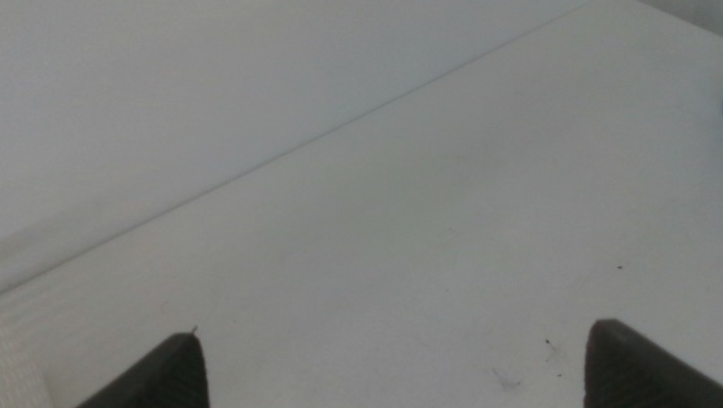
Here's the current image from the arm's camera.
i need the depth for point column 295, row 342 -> 21.0 inches.
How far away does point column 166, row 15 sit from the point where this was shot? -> 21.7 inches.
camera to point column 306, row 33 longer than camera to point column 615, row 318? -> Yep.
